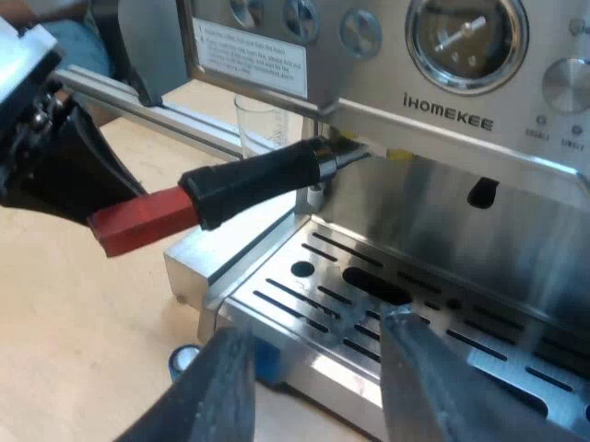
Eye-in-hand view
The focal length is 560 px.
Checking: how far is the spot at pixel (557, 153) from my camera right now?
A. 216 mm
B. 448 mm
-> A. 216 mm
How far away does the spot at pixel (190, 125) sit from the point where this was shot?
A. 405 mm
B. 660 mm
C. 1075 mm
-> B. 660 mm
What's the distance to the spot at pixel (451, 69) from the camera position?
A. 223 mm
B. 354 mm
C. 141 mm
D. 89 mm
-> A. 223 mm
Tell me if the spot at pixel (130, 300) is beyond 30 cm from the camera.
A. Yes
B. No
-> A. Yes
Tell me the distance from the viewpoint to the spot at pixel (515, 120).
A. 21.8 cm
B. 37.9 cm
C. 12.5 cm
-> A. 21.8 cm
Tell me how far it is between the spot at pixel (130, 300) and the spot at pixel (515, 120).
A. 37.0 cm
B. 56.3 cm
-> A. 37.0 cm
